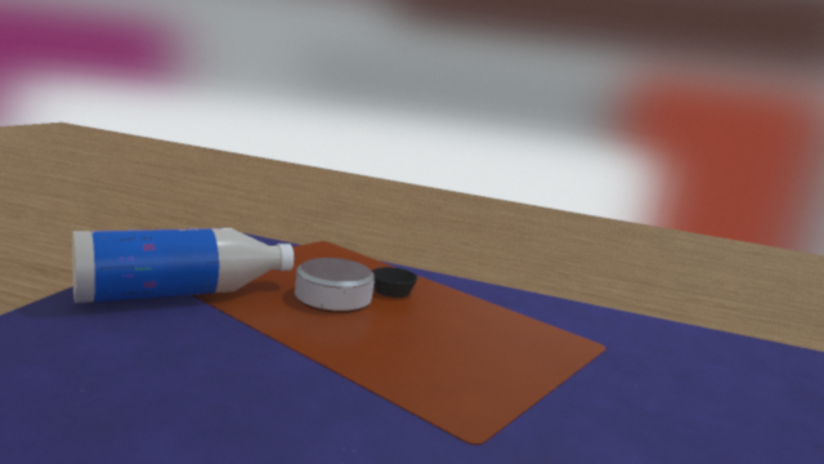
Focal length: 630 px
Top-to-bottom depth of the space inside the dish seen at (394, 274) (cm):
1.5 cm
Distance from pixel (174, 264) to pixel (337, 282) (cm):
16.1 cm
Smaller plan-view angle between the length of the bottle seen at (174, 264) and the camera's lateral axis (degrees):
30 deg
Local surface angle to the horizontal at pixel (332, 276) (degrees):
2 deg
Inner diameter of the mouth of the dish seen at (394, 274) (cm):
5.3 cm
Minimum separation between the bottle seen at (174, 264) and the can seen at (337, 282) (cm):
0.8 cm
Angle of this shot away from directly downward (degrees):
75 deg
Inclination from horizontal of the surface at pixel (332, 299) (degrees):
90 deg
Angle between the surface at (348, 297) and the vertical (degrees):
0 deg
